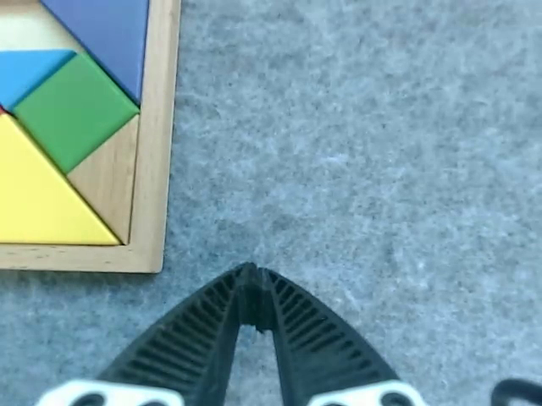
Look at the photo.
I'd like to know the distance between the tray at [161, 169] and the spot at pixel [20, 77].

Somewhere around 6.5 centimeters.

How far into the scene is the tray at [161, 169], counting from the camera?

Looks like 14.1 centimeters.

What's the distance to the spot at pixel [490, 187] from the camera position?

It's about 14.0 centimeters away.

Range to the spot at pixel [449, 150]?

It's 14.3 centimeters away.

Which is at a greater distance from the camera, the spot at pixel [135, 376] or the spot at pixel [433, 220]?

The spot at pixel [433, 220] is the farther one.

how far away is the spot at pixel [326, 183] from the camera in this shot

It's 14.3 centimeters away.

